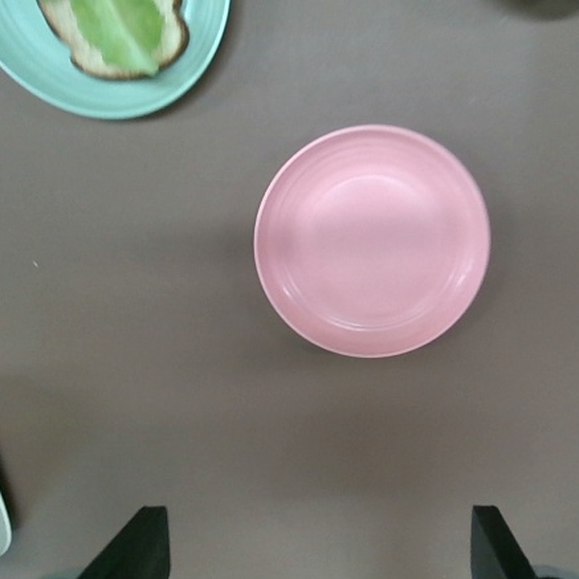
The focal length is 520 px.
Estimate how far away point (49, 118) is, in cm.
41.6
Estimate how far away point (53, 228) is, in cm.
44.7
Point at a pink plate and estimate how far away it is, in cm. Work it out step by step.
Position in the image: (372, 239)
Edge pixels: (254, 258), (489, 225)
Apparent size = √((489 - 254)² + (258 - 225)²) = 237 px
Physical size ≈ 20.0 cm
Distance = focal length · physical size / apparent size = 520 · 20.0 / 237 = 43.9 cm
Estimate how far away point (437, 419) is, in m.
0.52
